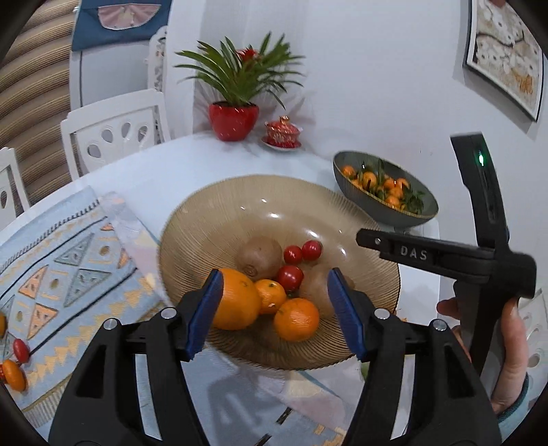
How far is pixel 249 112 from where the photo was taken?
552 millimetres

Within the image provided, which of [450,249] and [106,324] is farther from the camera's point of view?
[450,249]

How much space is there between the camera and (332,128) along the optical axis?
563mm

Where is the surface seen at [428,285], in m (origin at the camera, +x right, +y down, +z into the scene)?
(0.272, 0.116, 0.288)

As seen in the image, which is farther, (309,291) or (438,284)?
(438,284)

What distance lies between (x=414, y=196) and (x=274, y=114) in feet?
1.645

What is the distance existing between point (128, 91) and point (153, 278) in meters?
1.057

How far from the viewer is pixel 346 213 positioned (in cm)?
30.4

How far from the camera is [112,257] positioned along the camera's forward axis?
220mm

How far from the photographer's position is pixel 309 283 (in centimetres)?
21.5

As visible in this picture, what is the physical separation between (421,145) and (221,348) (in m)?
0.597

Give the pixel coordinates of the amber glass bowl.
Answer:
(212, 220)

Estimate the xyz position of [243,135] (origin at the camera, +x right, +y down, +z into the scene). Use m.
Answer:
(-0.095, -0.260, 0.608)

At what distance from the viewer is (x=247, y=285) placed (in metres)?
0.180

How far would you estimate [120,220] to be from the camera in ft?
0.882

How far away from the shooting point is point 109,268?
207 mm

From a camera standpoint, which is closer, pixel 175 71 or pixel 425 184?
pixel 425 184

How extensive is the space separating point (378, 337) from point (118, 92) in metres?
1.217
